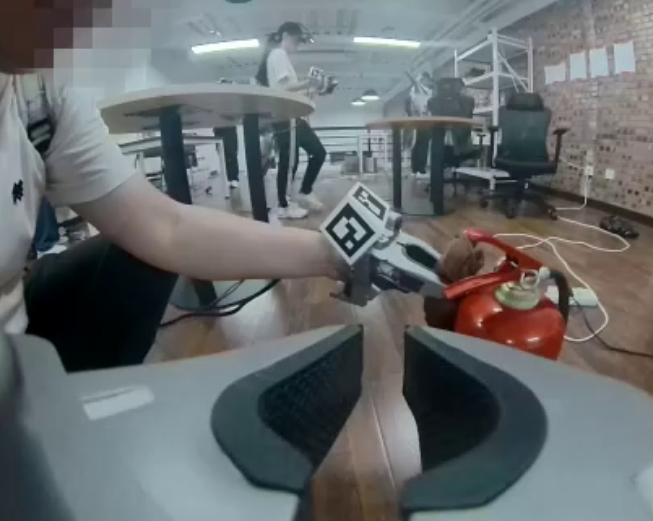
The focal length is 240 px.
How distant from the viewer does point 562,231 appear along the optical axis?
1.093m

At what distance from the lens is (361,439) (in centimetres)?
45.9

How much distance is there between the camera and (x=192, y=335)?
78.8cm

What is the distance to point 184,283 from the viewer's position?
1.034 metres

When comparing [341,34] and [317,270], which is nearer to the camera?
[317,270]

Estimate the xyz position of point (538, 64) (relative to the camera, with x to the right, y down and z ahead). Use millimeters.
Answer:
(2196, -2092, 1464)

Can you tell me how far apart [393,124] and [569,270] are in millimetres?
1347

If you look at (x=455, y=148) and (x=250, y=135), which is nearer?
(x=250, y=135)

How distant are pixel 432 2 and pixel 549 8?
1.656 m

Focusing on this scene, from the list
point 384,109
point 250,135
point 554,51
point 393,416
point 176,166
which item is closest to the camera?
point 393,416

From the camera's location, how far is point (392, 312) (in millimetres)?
797

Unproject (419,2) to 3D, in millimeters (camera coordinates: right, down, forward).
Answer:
(1079, -3550, 2093)

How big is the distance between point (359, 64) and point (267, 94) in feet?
14.367

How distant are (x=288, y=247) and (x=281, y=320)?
1.708ft

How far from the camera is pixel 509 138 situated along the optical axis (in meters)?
1.512

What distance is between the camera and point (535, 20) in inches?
49.46

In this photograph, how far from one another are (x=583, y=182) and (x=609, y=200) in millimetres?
320

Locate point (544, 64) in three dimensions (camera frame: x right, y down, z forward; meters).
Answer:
(2.199, -2.029, 1.383)

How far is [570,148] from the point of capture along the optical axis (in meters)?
1.418

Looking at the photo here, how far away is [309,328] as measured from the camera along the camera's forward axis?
0.780 m

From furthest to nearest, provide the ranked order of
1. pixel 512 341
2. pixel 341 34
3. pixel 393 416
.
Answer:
1. pixel 341 34
2. pixel 393 416
3. pixel 512 341

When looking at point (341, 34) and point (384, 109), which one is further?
point (384, 109)

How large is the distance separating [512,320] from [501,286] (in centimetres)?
4.3
